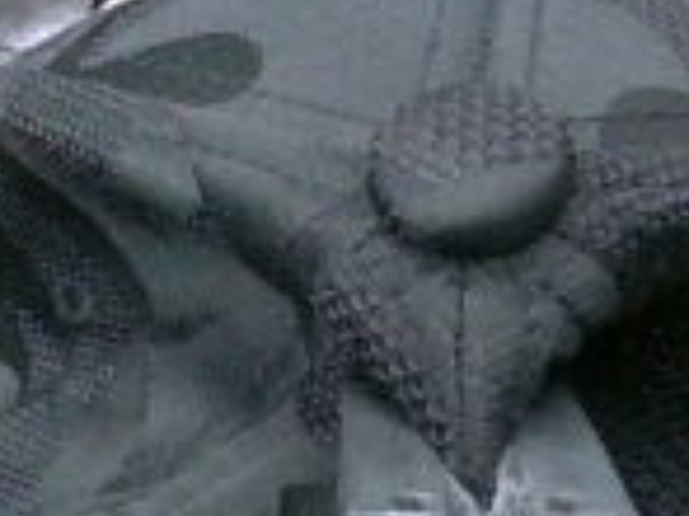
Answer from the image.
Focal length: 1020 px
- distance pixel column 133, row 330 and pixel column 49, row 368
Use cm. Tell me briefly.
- ~1.8 cm
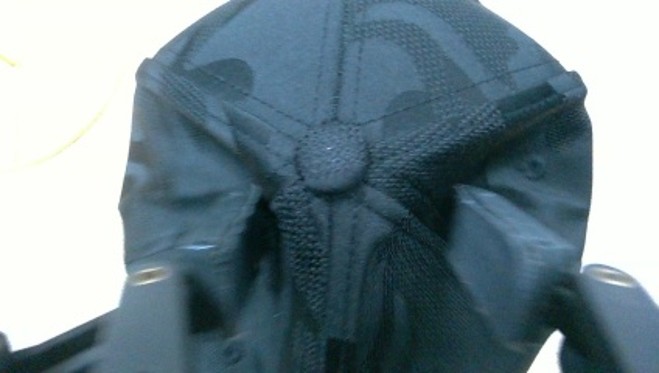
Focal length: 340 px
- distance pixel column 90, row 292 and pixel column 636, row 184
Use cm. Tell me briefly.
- ~30.9 cm
